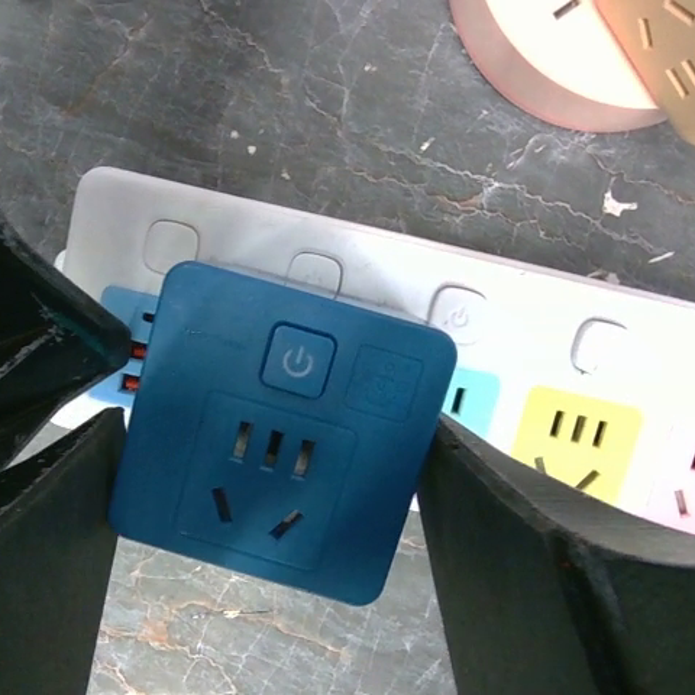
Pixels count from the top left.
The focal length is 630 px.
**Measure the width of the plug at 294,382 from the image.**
~2.3 inches

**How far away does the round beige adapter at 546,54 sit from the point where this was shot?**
~6.6 inches

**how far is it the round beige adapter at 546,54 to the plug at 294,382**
~4.7 inches

